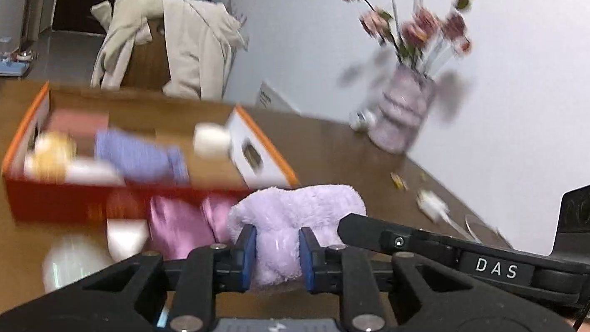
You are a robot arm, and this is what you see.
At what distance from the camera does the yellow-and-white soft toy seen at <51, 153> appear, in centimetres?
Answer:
Its depth is about 26.2 centimetres.
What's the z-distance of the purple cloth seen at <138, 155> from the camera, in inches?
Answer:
Roughly 13.6 inches.
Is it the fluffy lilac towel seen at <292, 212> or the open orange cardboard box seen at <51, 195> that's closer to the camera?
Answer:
The closer one is the fluffy lilac towel.
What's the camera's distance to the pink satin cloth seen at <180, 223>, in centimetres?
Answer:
Looks like 27.7 centimetres.
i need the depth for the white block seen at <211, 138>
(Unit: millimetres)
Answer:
Estimated at 477 millimetres.
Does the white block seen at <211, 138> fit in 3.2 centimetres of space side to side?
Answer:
No.
